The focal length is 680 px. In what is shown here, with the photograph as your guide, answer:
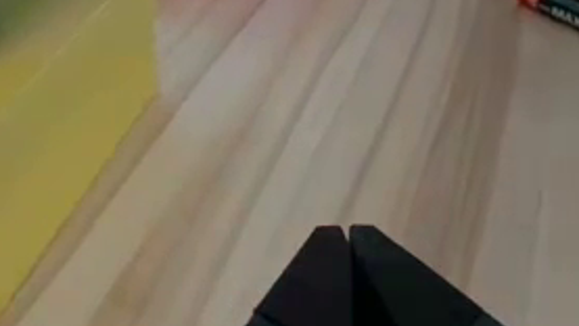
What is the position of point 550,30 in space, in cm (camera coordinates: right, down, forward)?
(13.5, -6.9, 34.7)

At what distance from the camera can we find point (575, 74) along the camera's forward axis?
1.042ft

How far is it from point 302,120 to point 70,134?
10.2cm

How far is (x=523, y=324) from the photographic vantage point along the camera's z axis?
0.219 m

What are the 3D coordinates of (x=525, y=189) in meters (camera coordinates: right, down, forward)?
(0.092, 0.010, 0.264)

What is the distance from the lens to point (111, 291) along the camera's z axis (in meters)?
0.239

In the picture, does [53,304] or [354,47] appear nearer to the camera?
[53,304]

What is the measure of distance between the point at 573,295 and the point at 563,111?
0.101 metres

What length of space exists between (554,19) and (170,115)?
0.206 meters

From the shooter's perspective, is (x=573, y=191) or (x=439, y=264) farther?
(x=573, y=191)

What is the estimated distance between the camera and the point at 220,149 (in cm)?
29.3

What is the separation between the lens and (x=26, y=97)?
22.6 centimetres

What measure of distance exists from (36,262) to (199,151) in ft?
0.267

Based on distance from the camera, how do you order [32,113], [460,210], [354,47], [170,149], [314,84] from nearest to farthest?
1. [32,113]
2. [460,210]
3. [170,149]
4. [314,84]
5. [354,47]

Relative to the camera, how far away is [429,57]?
1.102 ft

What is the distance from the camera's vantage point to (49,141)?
244 millimetres

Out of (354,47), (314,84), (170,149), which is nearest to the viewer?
(170,149)

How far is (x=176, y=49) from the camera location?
0.355 m

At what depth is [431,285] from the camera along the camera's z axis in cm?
8.2

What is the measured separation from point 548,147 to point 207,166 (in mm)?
142

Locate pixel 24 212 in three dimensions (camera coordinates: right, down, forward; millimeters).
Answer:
(-92, 17, 234)

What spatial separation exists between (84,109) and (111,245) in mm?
54
